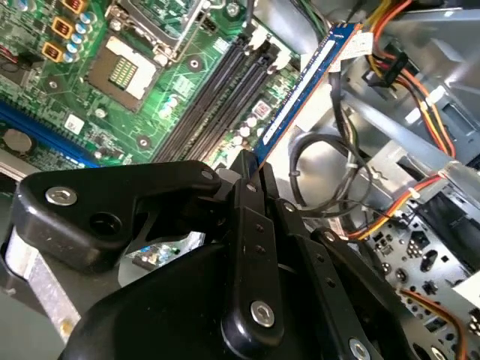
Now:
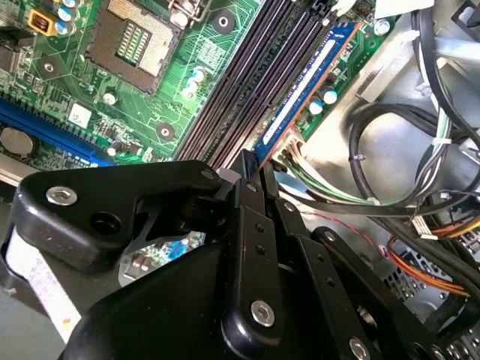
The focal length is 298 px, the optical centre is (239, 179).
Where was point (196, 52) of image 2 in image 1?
[172, 84]
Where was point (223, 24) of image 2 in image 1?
[194, 65]
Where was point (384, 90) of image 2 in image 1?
[316, 124]
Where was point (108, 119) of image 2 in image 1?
[97, 129]
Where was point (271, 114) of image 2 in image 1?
[229, 135]
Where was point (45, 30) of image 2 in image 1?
[54, 57]
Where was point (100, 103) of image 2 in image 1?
[92, 115]
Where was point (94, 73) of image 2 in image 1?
[89, 92]
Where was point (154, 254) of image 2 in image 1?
hidden
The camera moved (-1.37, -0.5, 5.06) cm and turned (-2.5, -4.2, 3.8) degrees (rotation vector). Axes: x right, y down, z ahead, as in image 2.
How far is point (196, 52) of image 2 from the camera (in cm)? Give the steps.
Match in image 1: (172, 84)
Lens distortion: small
With the camera's turn undone = (172, 84) rotated by (2.5, 4.2, -3.8) degrees = (187, 75)
Parallax in y = 75 − 52 = 23 px
Pixels from centre = 75 − 179 = -104 px
Depth = (focal length × move down − pixels from centre × move ahead) ÷ parallax = (298 × (-0.5) − (-104) × 5.06) ÷ 23 = (-149 − (-526.24)) ÷ 23 = 377.24 ÷ 23 = 16.4 cm
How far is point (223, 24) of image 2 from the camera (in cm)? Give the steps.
Match in image 1: (194, 65)
Lens distortion: small
With the camera's turn undone = (194, 65) rotated by (2.5, 4.2, -3.8) degrees = (208, 54)
Parallax in y = 54 − 24 = 30 px
Pixels from centre = 54 − 179 = -125 px
Depth = (focal length × move down − pixels from centre × move ahead) ÷ parallax = (298 × (-0.5) − (-125) × 5.06) ÷ 30 = (-149 − (-632.5)) ÷ 30 = 483.5 ÷ 30 = 16.1 cm
